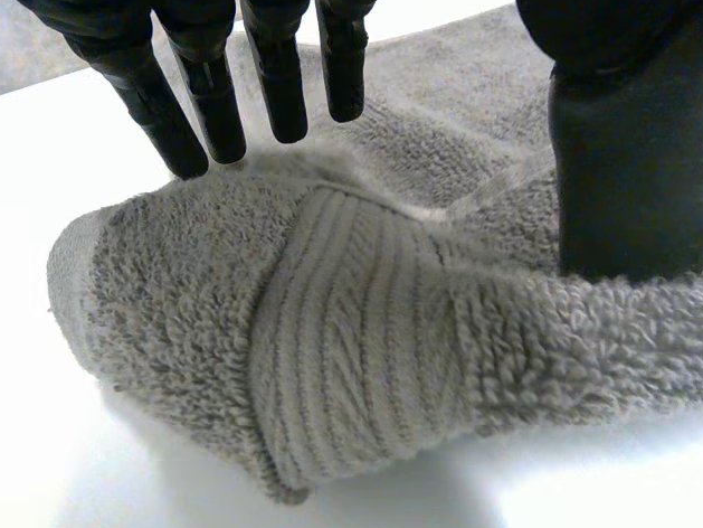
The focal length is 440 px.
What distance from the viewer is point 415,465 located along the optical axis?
19.8 cm

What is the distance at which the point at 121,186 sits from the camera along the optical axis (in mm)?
350

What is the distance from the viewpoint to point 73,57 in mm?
522

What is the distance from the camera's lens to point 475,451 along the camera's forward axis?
20.0 centimetres

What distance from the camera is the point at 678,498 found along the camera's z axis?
183mm

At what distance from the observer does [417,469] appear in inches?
7.77

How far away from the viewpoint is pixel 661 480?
0.187 meters

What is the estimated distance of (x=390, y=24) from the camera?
1.614 feet
